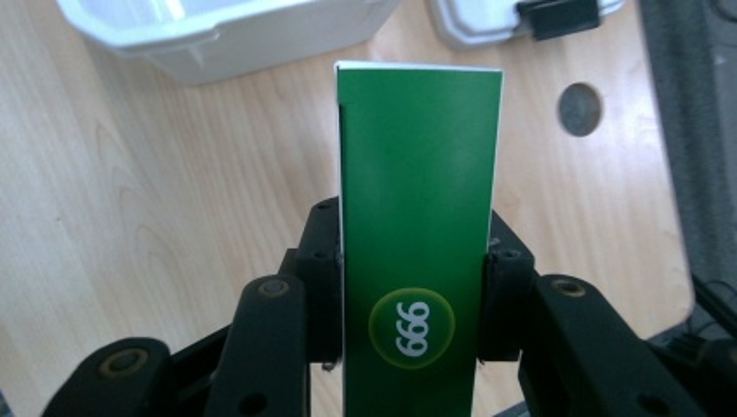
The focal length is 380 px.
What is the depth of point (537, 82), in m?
0.34
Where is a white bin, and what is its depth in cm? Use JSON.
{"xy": [207, 39], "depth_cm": 16.3}
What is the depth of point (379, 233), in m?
0.08
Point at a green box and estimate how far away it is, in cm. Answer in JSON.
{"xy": [418, 108], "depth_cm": 7.1}
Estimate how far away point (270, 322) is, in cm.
6.2
